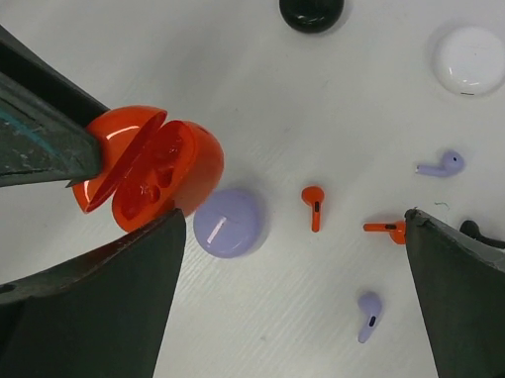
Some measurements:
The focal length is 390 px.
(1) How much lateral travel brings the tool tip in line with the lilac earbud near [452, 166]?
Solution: 10.7 centimetres to the right.
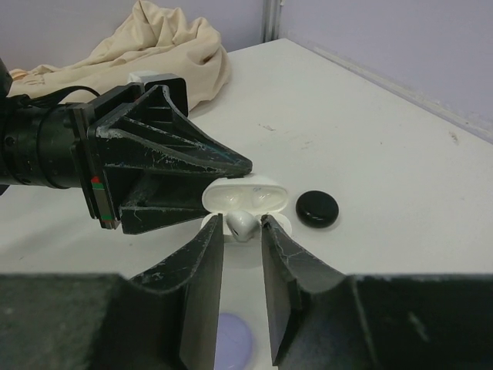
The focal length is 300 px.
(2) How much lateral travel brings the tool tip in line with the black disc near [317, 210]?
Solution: 8.2 centimetres to the right.
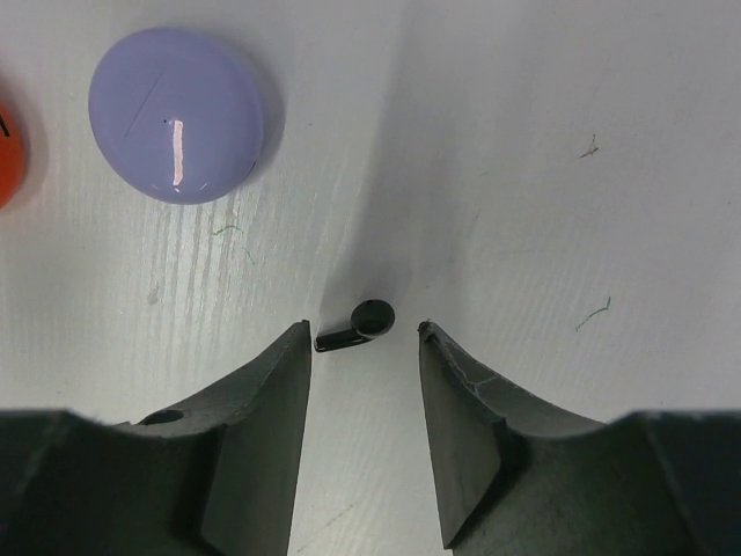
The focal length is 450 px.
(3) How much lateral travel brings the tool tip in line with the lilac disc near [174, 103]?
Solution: 5.3 centimetres to the left.
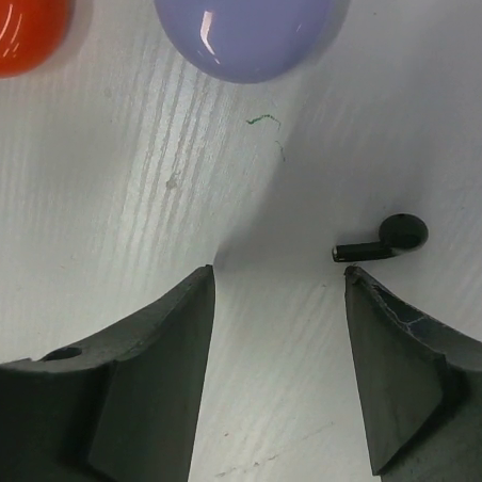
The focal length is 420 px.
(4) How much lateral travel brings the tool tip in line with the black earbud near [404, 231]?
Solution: 4.1 centimetres to the right.
